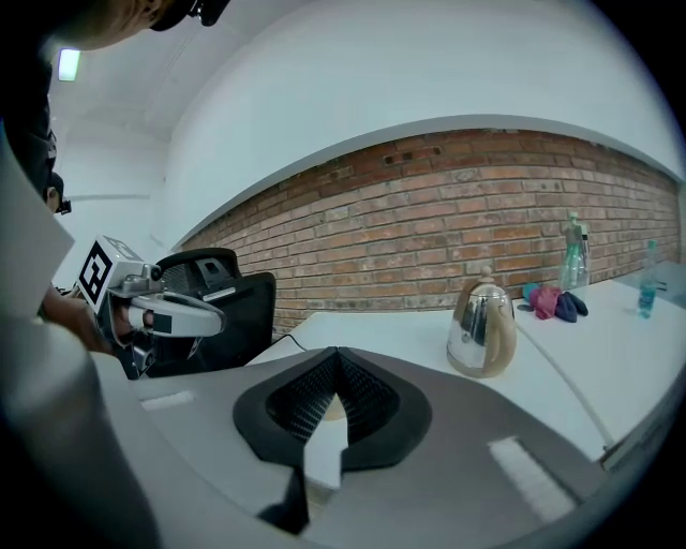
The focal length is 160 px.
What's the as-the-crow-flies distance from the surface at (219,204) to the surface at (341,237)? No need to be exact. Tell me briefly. 0.80 meters
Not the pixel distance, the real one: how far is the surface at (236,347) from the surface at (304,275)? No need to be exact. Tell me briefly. Just about 0.46 meters.
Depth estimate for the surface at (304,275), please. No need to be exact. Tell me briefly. Looks like 0.82 meters.
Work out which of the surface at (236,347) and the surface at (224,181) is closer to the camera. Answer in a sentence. Pretty sure it's the surface at (236,347).
